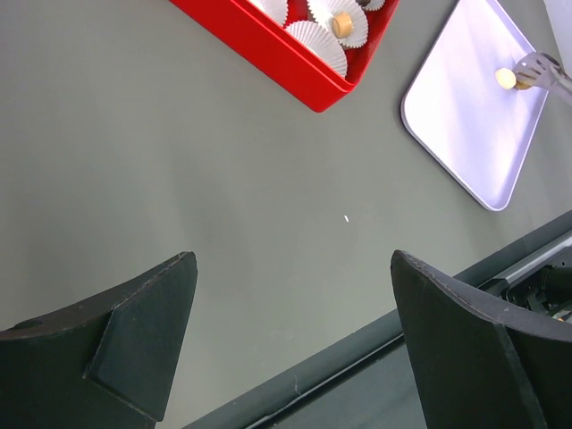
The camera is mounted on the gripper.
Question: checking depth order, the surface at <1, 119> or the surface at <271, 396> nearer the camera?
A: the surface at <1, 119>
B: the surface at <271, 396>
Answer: A

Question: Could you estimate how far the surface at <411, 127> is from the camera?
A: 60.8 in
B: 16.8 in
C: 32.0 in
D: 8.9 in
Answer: B

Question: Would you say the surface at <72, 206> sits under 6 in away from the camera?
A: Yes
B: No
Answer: B

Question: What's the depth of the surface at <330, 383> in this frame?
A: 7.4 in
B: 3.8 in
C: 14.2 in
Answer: C

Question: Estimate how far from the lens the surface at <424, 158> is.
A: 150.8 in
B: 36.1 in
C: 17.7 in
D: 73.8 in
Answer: C

